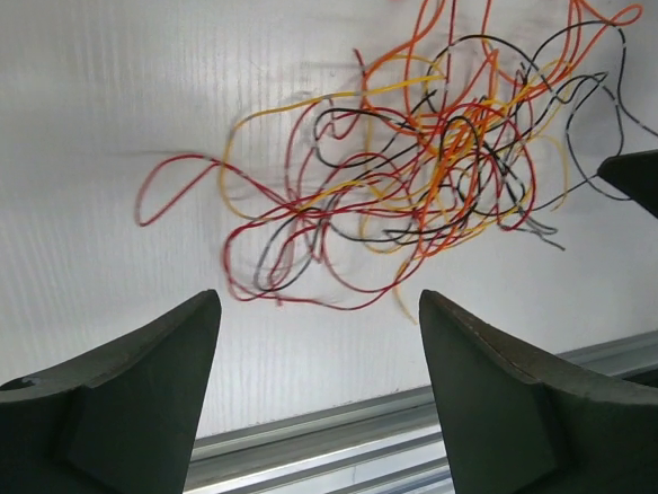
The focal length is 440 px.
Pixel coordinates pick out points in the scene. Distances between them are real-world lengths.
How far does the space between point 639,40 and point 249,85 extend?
25.6 cm

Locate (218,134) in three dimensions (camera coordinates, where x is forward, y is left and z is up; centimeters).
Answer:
(20.8, 5.3, 5.3)

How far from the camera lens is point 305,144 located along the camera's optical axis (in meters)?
0.226

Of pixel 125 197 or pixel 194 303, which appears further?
pixel 125 197

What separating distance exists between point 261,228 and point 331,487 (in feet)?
0.701

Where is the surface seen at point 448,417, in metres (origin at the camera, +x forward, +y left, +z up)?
(0.119, -0.032, -0.046)

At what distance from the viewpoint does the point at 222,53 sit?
197 millimetres

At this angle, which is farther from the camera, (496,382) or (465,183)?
(465,183)

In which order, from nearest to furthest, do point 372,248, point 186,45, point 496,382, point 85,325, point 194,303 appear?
point 496,382, point 194,303, point 186,45, point 85,325, point 372,248

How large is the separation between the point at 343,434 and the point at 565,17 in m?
0.302

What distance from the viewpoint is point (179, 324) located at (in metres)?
0.110

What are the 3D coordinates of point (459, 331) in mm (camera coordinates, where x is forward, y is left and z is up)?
(108, -32, -21)

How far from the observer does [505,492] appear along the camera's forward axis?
0.082 metres

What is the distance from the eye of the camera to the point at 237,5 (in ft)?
0.632

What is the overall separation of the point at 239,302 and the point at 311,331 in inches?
1.98

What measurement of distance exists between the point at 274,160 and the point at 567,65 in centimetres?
19.2

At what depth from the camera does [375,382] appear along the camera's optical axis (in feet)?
1.002

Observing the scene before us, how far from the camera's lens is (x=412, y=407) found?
0.330m

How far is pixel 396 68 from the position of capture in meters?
0.230

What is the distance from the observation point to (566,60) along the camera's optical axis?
0.269 m

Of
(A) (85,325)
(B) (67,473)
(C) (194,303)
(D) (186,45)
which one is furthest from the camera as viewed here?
(A) (85,325)

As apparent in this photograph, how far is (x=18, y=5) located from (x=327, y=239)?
0.169m

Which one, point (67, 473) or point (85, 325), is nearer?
point (67, 473)
